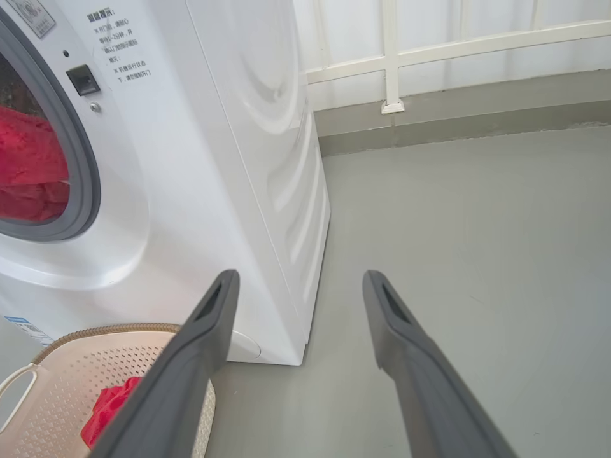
What's the z-distance of pixel (220,217) from the camera? Use a full sentence.
Along the camera's viewing axis, pixel (220,217) is 311 mm out.
distance camera pixel (391,430)
Use a full sentence.
The depth of pixel (391,430) is 419 mm.
I'm checking: pixel (121,133) further than 600 mm from the camera? Return a boolean.
false
Depth to pixel (135,233), please. Use a full sentence.
Relative to the camera, pixel (135,233) sits at a depth of 364 mm.
Report the depth value at pixel (321,40). Use a full sentence.
The camera is separated from pixel (321,40) by 1090 mm.
Camera-to-pixel (198,61) range? Use a full sentence.
In camera coordinates, pixel (198,61) has a depth of 260 mm.
